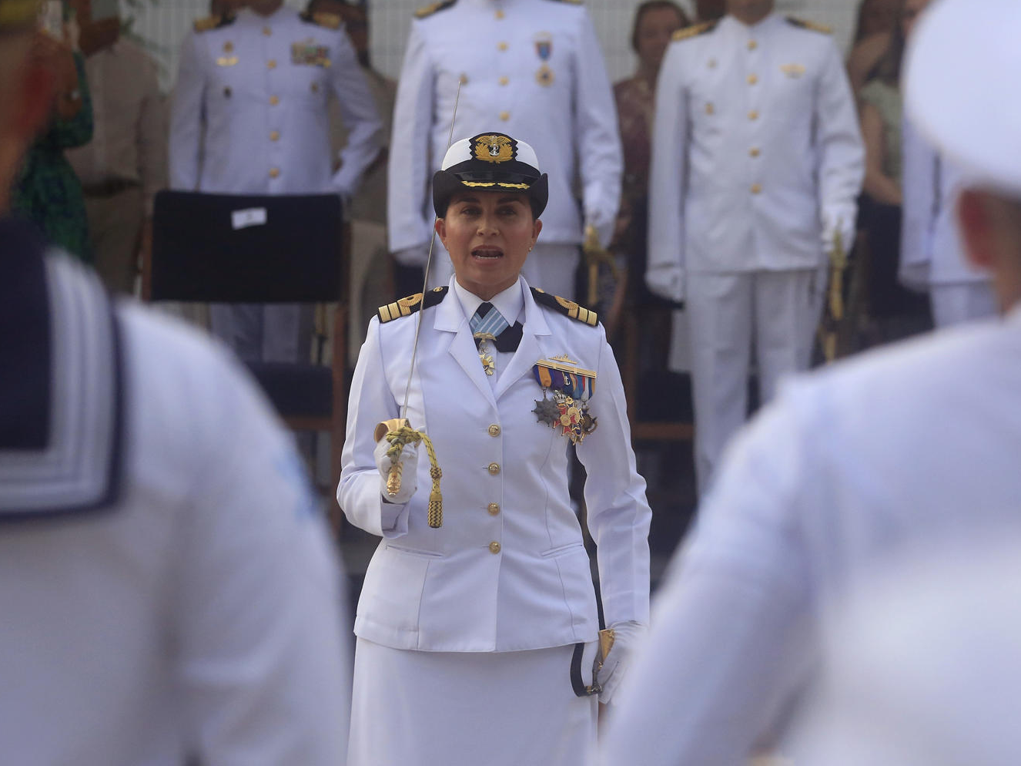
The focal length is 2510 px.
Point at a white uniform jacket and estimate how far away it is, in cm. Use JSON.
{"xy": [493, 489], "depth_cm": 427.2}
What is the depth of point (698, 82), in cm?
637.2
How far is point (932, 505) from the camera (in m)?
2.729
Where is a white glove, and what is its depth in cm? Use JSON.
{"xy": [617, 656], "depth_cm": 426.8}
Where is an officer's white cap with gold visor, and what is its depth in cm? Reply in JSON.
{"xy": [490, 171], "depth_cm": 450.2}
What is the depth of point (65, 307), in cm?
277.4
